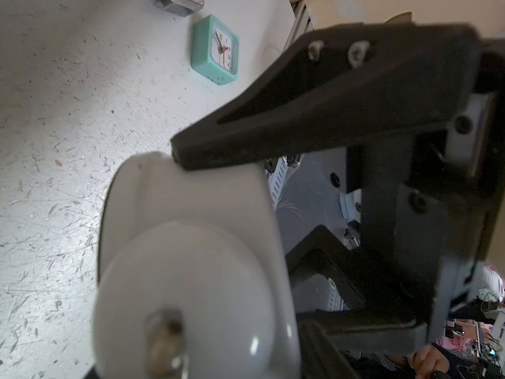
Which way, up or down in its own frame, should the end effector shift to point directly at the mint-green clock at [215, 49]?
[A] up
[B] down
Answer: A
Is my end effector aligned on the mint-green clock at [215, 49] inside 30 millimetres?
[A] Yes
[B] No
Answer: B
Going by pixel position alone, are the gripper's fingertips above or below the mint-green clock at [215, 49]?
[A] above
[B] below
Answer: B
